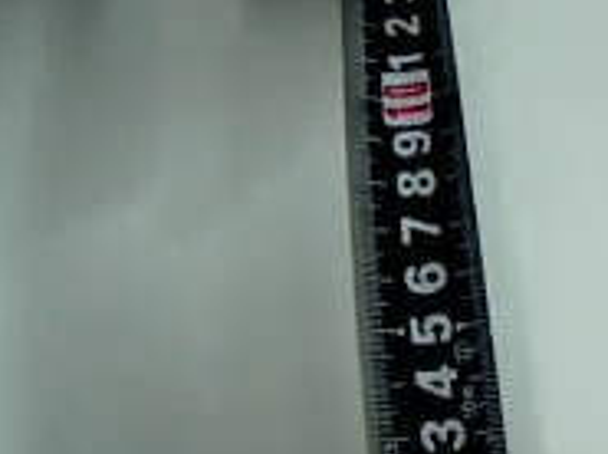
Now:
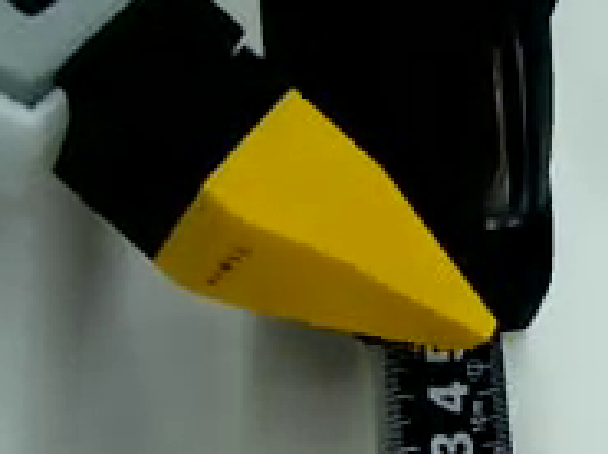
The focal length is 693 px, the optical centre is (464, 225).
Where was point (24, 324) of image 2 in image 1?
[51, 14]
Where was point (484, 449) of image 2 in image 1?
[432, 7]
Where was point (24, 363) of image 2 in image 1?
[49, 42]
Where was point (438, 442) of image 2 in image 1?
[395, 3]
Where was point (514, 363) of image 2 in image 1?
out of view
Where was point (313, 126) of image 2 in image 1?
out of view
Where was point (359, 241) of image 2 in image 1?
out of view
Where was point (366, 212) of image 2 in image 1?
out of view
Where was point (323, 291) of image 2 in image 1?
out of view
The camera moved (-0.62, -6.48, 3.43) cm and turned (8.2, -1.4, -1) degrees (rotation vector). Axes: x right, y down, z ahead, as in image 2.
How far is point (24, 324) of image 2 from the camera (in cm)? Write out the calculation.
In image 1: (51, 14)
Lens distortion: too large to triangulate
Estimated depth ~ 15.0 cm
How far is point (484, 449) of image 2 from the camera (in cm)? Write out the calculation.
In image 1: (432, 7)
Lens distortion: too large to triangulate
Estimated depth ~ 11.6 cm
